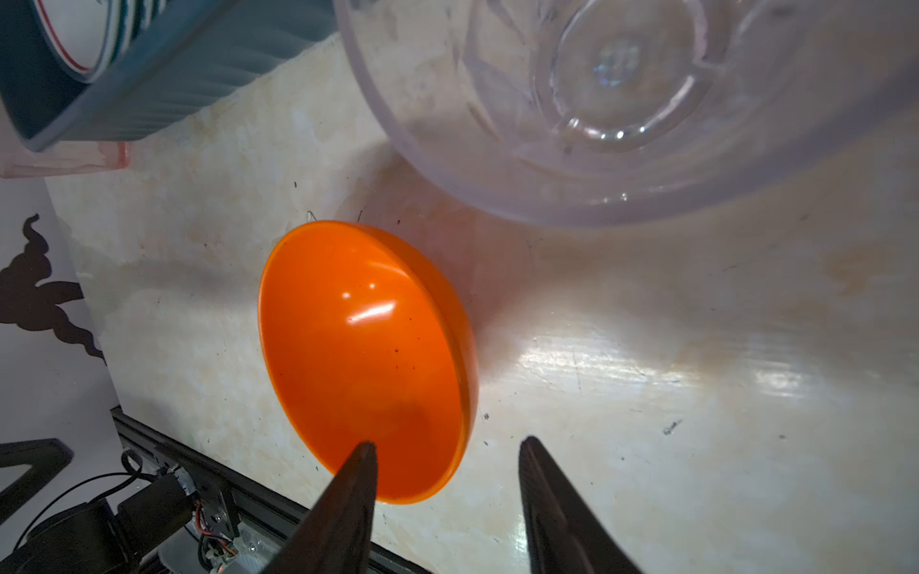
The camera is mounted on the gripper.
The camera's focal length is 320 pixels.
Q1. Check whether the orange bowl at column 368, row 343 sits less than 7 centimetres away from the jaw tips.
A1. no

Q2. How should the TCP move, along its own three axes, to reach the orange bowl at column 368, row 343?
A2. 4.3 centimetres left, then 3.0 centimetres down, then 8.7 centimetres forward

